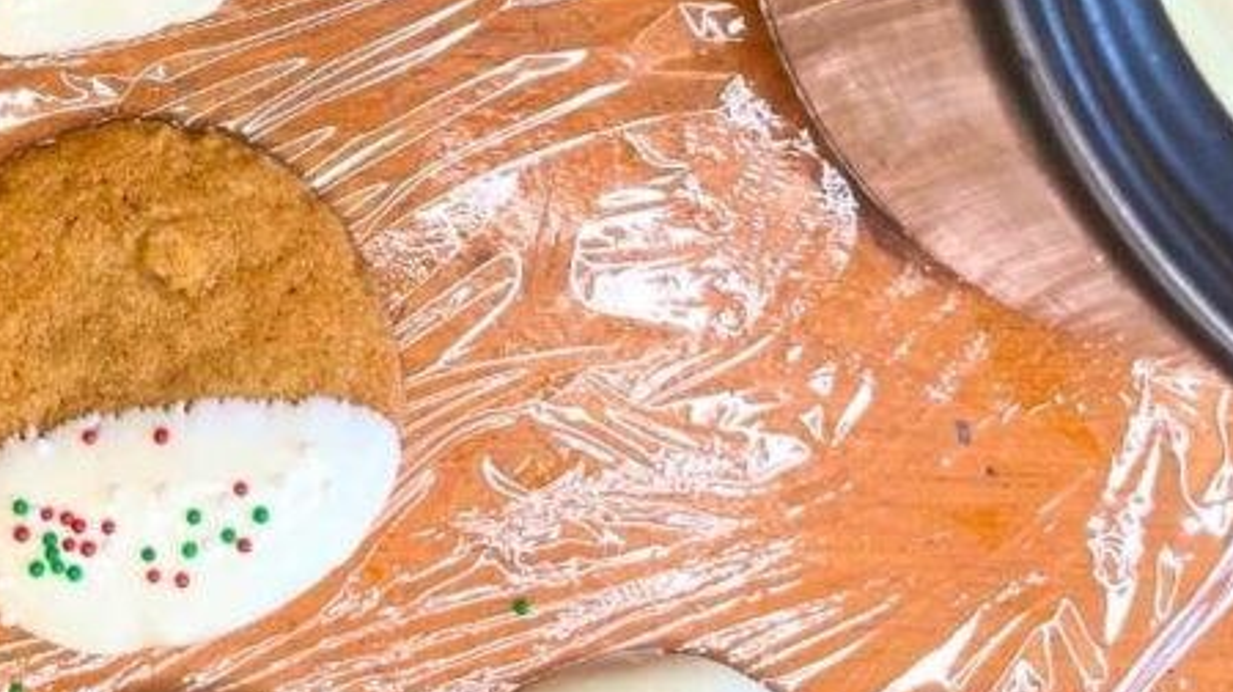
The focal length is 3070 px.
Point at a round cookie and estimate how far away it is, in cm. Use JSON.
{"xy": [152, 391], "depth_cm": 40.7}
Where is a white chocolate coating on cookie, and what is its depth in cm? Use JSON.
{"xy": [168, 517], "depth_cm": 40.4}
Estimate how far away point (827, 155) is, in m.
0.412
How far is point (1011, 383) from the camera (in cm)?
41.4
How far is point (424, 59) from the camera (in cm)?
41.2
